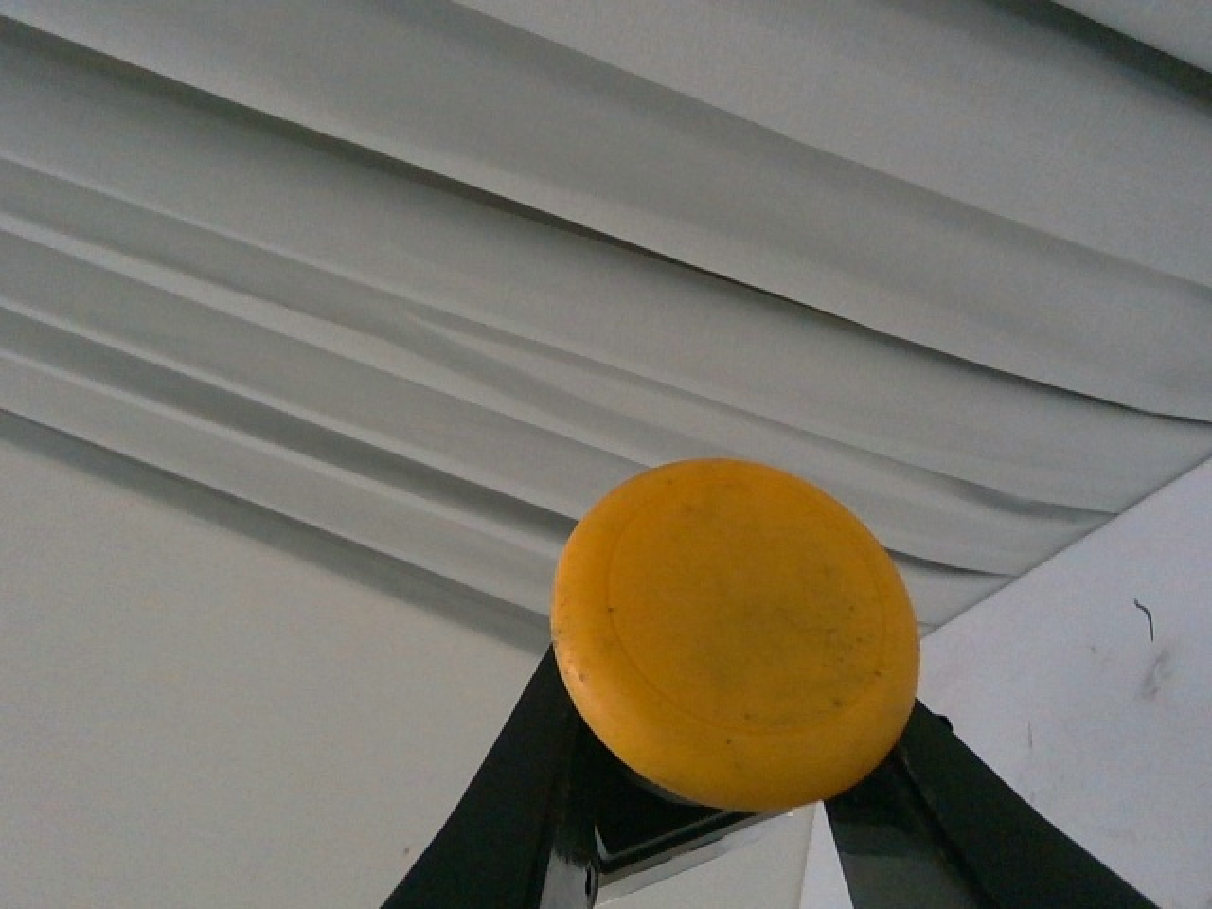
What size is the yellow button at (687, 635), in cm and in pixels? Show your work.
Physical span ≈ 3.5 cm
Edge pixels: (553, 635), (915, 635)
Span in pixels = 915 - 553 = 362 px
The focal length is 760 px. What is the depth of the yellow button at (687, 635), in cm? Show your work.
Depth = focal length * physical span / span in pixels = 760 * 3.5 / 362 = 7.3 cm
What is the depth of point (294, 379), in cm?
60.6
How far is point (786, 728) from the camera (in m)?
0.066
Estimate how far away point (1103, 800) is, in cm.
45.6
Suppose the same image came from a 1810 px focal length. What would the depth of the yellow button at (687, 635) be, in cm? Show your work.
Depth = focal length * physical span / span in pixels = 1810 * 3.5 / 362 = 17.5 cm
